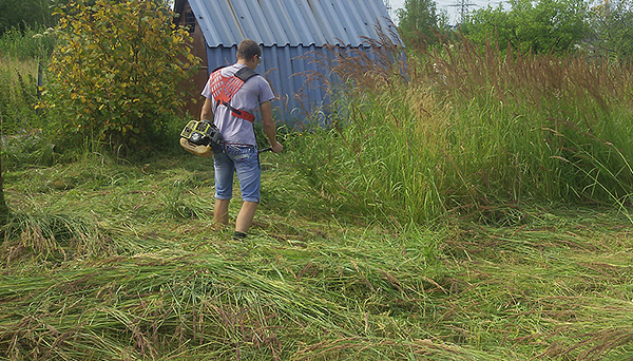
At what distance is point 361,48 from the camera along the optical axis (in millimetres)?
11086

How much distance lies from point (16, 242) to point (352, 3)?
29.2 feet

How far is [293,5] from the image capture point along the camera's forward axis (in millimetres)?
11000

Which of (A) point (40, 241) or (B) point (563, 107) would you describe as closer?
(A) point (40, 241)

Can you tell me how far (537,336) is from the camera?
299 cm

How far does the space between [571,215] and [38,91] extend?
9.04 metres

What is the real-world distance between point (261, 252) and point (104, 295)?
1.13 metres

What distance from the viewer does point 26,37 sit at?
1897 centimetres

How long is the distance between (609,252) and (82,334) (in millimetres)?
3520

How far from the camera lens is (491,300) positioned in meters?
3.55

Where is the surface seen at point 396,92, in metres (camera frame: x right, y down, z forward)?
(0.73, -0.81, 5.48)

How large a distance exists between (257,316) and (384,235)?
1673mm

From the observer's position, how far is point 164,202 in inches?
228

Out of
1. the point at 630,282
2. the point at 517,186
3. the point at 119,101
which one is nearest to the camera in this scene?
the point at 630,282

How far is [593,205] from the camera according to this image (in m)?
5.34

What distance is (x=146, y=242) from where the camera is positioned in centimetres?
435

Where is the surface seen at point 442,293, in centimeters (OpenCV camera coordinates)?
(78, 70, 367)

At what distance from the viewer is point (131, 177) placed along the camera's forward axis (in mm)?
7246

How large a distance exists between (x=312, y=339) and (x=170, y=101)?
19.1ft

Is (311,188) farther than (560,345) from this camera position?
Yes

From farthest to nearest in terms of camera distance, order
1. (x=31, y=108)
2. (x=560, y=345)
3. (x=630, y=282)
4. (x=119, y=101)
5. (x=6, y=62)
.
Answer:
(x=6, y=62) > (x=31, y=108) > (x=119, y=101) > (x=630, y=282) > (x=560, y=345)

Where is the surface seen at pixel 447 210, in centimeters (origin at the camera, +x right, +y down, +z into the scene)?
(109, 25, 494)
